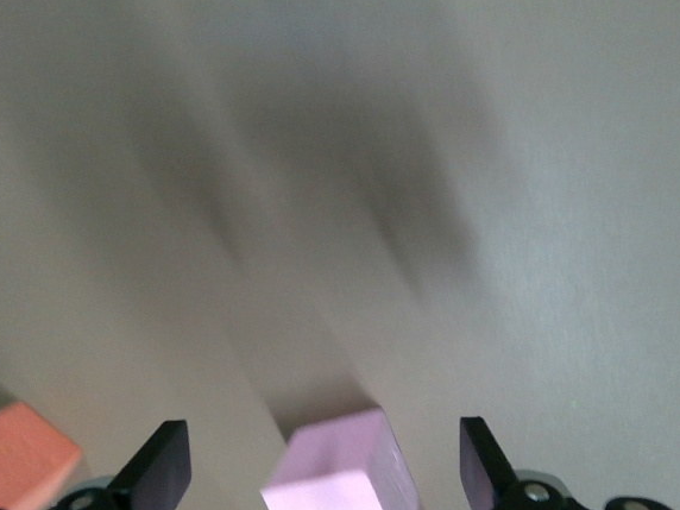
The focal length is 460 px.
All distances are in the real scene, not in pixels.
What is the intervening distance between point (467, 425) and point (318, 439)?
0.500ft

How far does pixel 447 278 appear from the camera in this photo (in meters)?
0.250

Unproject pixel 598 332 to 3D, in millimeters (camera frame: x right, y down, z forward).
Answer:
(137, 41, 238)

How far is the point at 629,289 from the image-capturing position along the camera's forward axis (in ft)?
0.754

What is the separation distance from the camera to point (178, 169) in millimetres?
272

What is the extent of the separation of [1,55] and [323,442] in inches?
11.84

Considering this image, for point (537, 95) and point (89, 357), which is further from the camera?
point (89, 357)

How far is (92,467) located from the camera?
33.6cm

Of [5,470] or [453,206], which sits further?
[5,470]

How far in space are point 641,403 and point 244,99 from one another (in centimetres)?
27.2

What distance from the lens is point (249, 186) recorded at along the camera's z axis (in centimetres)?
26.5

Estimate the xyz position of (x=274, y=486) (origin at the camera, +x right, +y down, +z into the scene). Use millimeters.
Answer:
(-34, 121, 239)

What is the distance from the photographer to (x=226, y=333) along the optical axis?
28.8 cm

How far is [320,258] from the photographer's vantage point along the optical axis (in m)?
0.264

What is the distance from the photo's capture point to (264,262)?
0.273 m

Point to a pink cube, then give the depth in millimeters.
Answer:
(342, 480), 228 millimeters

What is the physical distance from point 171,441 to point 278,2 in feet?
0.704

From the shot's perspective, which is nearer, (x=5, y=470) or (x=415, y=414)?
(x=415, y=414)
